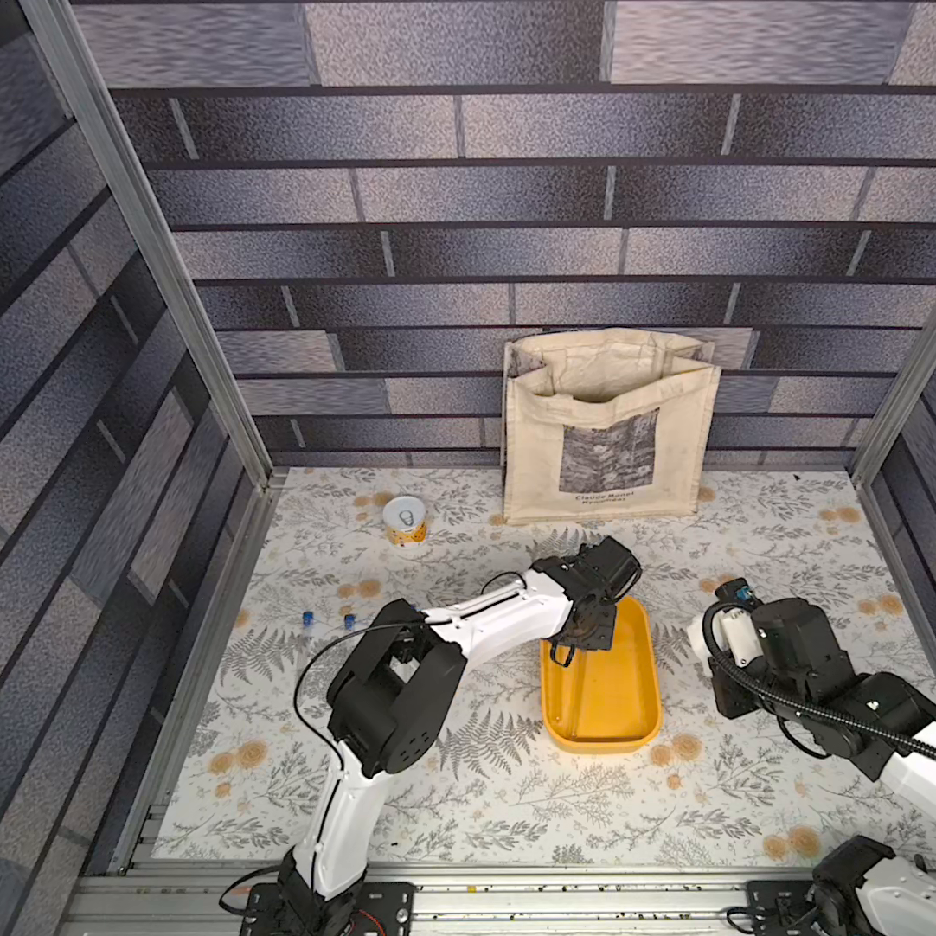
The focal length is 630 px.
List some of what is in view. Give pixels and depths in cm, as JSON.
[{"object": "beige canvas tote bag", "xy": [606, 423], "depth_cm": 95.0}]
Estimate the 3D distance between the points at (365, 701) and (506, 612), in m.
0.153
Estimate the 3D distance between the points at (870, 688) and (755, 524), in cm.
62.4
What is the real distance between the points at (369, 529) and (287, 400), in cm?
28.0
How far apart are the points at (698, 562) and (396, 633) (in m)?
0.689
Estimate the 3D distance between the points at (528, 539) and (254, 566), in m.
0.481
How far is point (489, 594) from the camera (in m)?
0.631
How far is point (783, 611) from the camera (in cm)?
61.5
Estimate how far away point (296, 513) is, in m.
1.169
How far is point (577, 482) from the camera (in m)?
1.071
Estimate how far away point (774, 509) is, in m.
1.178
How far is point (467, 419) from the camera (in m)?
1.195
